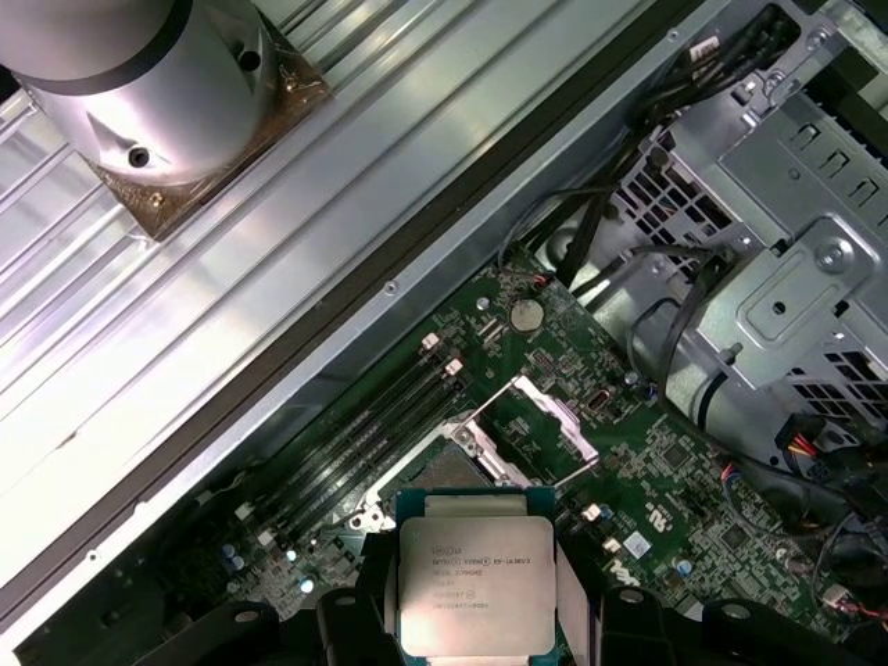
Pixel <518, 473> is 3 cm above the table.
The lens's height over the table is 35 cm.
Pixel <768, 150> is 9 cm above the table.
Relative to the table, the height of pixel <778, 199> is 9 cm.
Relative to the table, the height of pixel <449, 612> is 20 cm.
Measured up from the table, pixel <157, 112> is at 6 cm.
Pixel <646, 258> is 0 cm above the table.
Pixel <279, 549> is 3 cm above the table.
